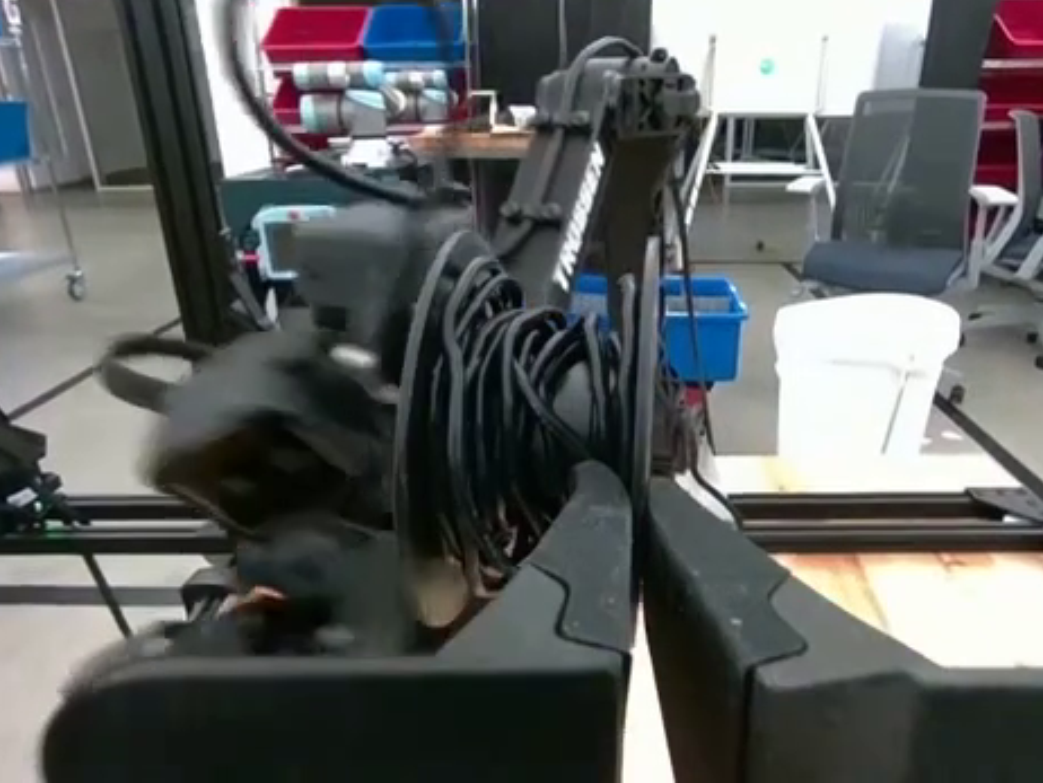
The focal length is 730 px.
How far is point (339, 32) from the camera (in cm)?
354.2
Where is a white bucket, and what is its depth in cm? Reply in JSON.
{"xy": [865, 346], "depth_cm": 164.9}
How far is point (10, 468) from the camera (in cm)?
65.2
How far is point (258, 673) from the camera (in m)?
0.034
